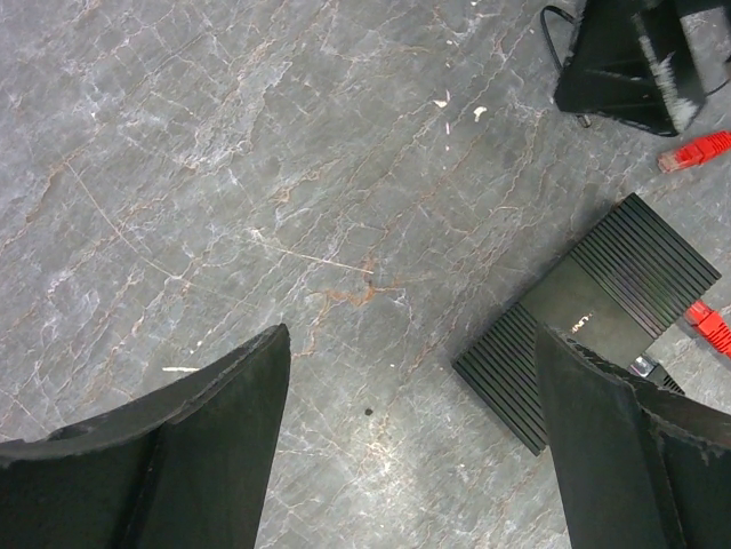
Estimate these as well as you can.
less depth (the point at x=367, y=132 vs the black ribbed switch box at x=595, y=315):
the black ribbed switch box at x=595, y=315
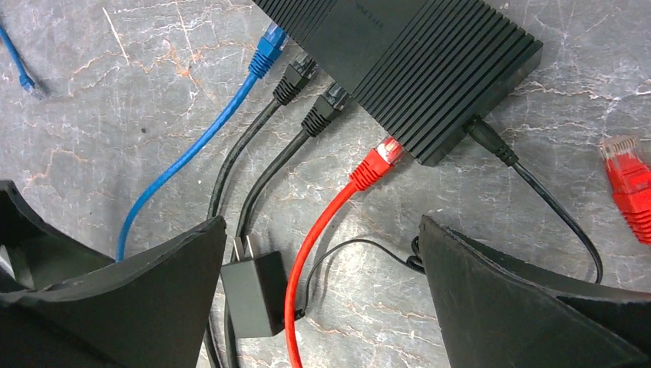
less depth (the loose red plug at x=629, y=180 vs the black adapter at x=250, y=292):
the loose red plug
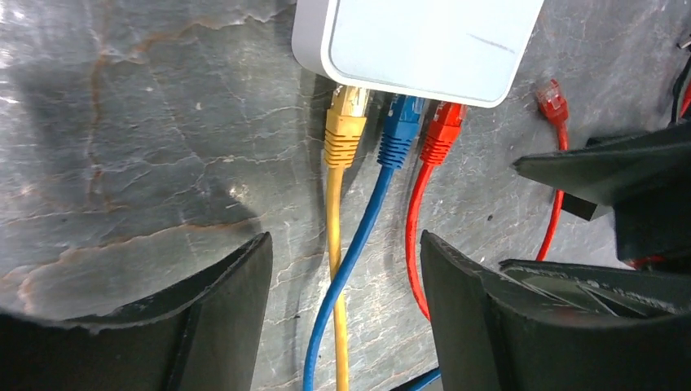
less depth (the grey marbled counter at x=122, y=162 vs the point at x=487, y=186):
the grey marbled counter at x=122, y=162
